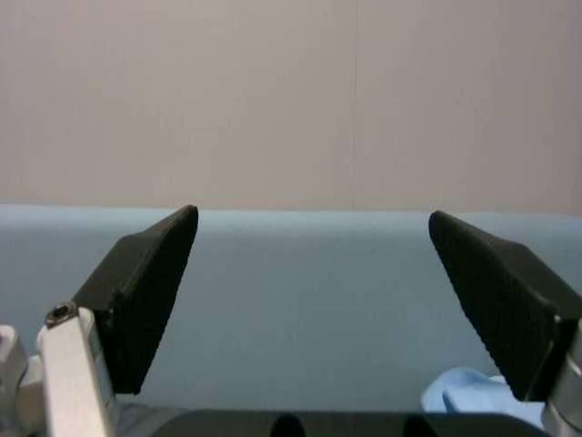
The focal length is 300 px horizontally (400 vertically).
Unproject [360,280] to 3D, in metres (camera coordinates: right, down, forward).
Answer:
(0.095, 0.060, 0.390)

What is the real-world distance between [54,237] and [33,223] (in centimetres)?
3.8

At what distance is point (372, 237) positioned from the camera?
0.38 meters

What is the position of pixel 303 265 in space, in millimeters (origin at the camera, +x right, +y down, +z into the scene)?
(20, 45, 392)

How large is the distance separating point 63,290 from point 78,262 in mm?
38

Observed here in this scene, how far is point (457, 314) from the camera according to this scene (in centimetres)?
38.6

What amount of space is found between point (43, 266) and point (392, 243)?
1.586 feet

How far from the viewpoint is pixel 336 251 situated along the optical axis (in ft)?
1.26

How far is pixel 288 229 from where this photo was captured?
392 millimetres

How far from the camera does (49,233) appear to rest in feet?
1.36

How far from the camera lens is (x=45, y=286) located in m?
0.41

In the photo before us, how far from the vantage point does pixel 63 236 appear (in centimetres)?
41.3

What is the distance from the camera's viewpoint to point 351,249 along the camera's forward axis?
1.250 ft

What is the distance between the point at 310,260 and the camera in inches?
15.29

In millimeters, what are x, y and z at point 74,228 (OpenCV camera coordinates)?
(-303, 9, 413)
